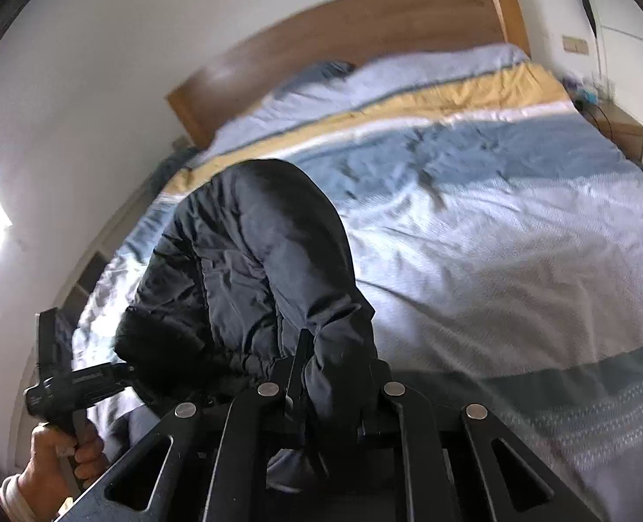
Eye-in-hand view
Where along the depth axis is the spot at <480, 362>, counting from the camera in inches? Tell me briefly.
Roughly 8.4 inches from the viewpoint.

I'd like the distance from the camera to the spot at <417, 371>. (in inches) Tell me briefly.
About 9.3 inches from the camera.

Please tell me the depth of the spot at <410, 164> as seen from the camera. (in inches) Tell me briefly.
Roughly 19.3 inches from the viewpoint.

which one is more distant the spot at <132, 204> or the spot at <131, 268>
Tell me briefly.
The spot at <132, 204>.

Estimate the camera's range to the spot at <427, 166>. (in inches) Tell me briefly.
18.4 inches or so.

How far is the spot at <417, 371> located from the spot at <131, 268> in inches? Tell me briefly.
Close to 36.0 inches.

